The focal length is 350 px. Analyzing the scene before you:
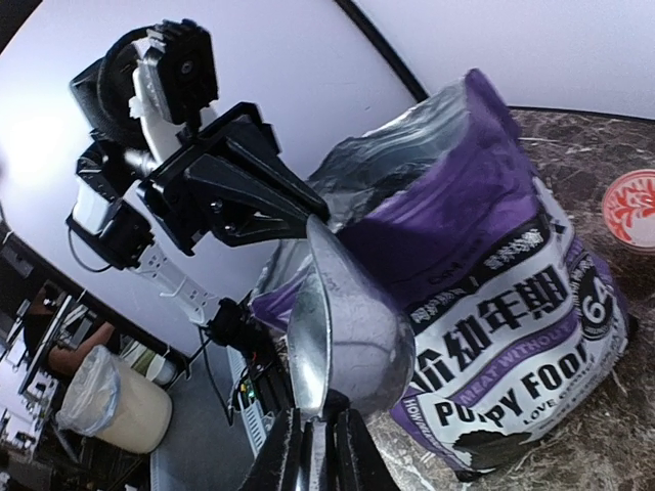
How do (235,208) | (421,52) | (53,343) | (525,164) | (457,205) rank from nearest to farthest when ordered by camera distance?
(457,205) < (525,164) < (235,208) < (421,52) < (53,343)

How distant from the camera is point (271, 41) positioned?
74.9 centimetres

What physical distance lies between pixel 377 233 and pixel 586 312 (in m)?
0.16

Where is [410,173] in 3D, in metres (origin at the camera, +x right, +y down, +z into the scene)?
(0.063, -0.049, 0.228)

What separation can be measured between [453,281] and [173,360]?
3.023 feet

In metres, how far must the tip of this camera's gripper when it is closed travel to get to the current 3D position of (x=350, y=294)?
0.04

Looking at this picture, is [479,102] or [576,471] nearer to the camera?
[479,102]

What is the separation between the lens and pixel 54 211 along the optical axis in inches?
26.66

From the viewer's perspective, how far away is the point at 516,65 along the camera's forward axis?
0.55 meters

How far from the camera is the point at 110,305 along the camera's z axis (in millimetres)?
798

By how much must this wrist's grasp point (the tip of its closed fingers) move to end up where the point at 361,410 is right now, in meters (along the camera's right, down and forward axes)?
(0.013, -0.001, 0.006)

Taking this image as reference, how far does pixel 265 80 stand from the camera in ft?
2.54

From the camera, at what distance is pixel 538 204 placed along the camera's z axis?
0.15 metres

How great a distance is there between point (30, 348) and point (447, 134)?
1.18 meters

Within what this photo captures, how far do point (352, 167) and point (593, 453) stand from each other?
13.58 inches

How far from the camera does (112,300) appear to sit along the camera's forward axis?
31.35 inches

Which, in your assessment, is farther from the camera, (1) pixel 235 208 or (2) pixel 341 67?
(2) pixel 341 67

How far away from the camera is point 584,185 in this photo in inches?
15.87

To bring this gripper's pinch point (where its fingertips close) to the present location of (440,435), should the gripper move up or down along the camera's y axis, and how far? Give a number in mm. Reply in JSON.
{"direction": "down", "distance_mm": 86}

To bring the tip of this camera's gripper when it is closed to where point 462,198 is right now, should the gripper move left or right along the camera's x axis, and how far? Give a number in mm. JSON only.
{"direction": "right", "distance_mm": 63}

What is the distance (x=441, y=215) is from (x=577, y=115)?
0.57 m

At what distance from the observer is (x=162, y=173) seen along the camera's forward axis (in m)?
0.20

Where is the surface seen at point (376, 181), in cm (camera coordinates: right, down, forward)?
(4.1, -4.5, 24.2)

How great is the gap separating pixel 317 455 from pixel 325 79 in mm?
892

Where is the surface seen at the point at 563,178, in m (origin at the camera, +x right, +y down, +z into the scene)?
(0.375, -0.104, 0.440)

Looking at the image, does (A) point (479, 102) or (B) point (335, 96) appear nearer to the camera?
(A) point (479, 102)

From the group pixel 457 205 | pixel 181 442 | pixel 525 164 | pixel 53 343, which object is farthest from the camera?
pixel 53 343
